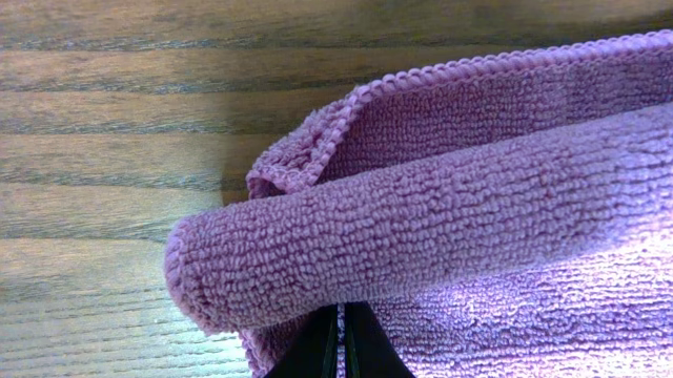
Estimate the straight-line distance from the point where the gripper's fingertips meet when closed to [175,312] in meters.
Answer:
0.046

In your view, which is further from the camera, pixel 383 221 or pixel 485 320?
pixel 485 320

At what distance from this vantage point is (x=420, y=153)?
86 millimetres

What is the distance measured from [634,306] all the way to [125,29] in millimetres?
150

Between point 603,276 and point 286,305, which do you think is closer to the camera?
point 286,305

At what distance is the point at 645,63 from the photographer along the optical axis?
81 millimetres

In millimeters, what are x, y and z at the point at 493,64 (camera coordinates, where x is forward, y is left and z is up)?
(79, -36, 29)

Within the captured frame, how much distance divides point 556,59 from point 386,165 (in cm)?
4.7

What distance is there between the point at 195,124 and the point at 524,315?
10.1cm

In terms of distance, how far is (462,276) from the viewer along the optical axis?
7.2 centimetres

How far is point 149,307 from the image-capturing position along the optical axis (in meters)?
0.097

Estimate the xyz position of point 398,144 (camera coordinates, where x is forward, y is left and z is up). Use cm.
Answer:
(8.5, -1.5, 1.1)

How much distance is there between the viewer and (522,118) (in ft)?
0.274

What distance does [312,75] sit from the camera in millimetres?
81

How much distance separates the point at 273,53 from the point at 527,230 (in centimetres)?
6.8

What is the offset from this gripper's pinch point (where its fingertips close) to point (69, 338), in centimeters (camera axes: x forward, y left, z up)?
(0.4, 7.8, -1.0)

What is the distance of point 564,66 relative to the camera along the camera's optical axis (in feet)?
0.264

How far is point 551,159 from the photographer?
0.227 feet

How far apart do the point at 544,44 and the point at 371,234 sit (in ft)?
0.200

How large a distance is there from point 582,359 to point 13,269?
6.36 inches

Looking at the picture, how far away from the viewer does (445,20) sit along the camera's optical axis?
78mm

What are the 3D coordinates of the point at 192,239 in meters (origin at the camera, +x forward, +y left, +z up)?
(0.071, 0.030, -0.010)

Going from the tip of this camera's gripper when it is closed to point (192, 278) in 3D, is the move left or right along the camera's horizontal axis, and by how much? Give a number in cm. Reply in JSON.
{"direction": "left", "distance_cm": 2.8}
